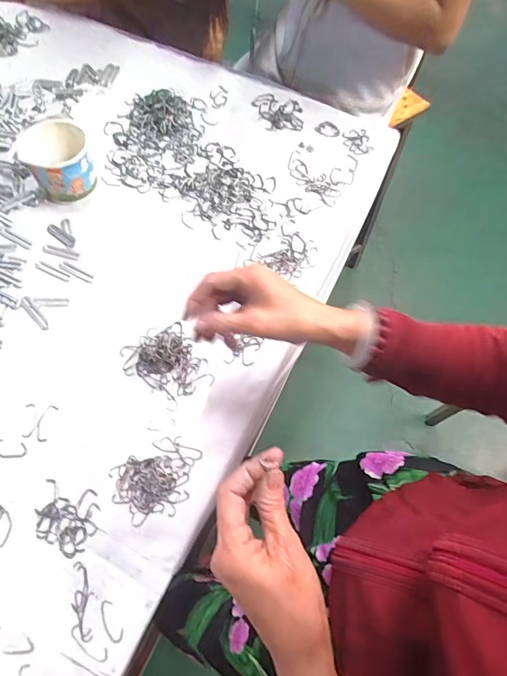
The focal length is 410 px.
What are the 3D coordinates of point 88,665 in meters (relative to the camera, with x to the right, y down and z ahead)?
(-0.150, 0.299, 0.353)

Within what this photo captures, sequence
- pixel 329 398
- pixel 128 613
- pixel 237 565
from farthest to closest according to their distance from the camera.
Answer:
pixel 329 398 > pixel 128 613 > pixel 237 565

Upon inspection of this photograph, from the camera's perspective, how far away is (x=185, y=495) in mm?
425

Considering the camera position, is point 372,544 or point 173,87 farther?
point 173,87

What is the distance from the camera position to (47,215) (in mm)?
596

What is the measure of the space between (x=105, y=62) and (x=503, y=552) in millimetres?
913

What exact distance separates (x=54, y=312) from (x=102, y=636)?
37.0 cm

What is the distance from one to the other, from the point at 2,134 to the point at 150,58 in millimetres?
293

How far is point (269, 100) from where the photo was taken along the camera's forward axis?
28.57 inches

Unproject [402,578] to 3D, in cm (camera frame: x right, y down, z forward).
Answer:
(13.1, 21.1, 35.2)

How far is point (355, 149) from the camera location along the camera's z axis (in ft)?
2.25

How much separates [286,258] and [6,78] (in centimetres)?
60.7

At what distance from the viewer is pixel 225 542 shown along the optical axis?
248 millimetres

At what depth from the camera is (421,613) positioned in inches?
13.08

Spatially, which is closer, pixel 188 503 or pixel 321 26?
pixel 188 503

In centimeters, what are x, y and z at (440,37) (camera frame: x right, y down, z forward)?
(33.8, -54.2, 77.5)

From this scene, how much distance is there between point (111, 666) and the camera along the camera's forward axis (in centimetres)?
35.4

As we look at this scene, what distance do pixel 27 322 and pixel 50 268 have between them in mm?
85

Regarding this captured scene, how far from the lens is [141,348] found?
497 millimetres

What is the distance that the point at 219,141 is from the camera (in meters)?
0.68

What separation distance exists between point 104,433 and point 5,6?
91.1 cm

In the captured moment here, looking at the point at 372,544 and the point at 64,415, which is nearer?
the point at 372,544

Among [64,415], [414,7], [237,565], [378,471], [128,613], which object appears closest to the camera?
[237,565]
